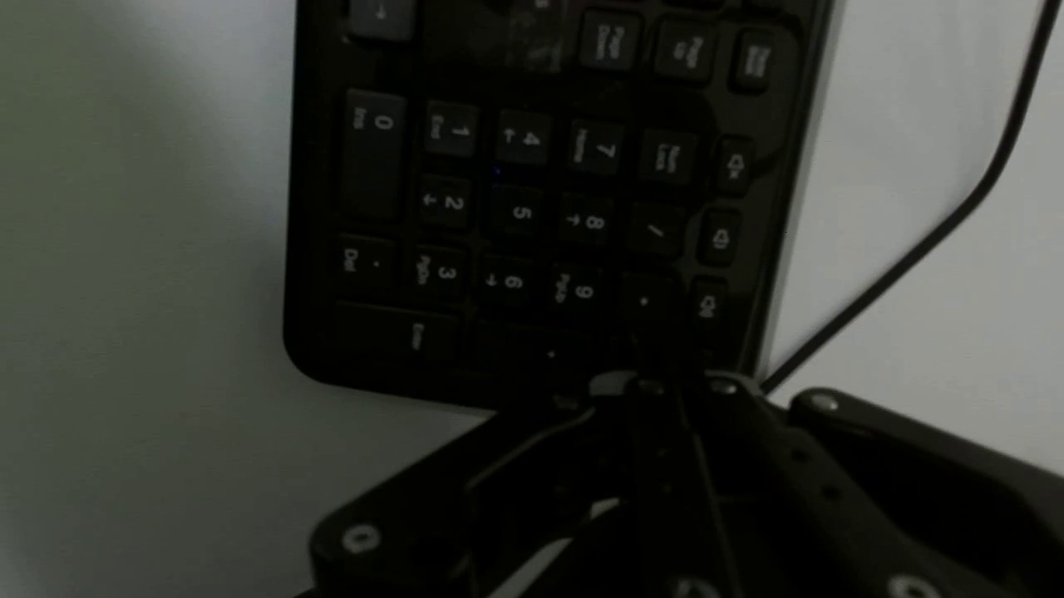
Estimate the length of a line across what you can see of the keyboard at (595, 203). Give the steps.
Real size ≈ 13.6 cm
Edges: (289, 203), (790, 203)
Size in the image = 790 - 289 = 501 px
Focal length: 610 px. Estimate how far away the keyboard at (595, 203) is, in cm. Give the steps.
Depth = focal length * real size / size in the image = 610 * 13.6 / 501 = 16.6 cm
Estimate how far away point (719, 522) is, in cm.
8.0
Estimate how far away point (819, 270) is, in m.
0.190
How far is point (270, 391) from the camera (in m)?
0.191
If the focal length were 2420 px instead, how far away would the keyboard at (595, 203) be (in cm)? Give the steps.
Depth = focal length * real size / size in the image = 2420 * 13.6 / 501 = 65.7 cm
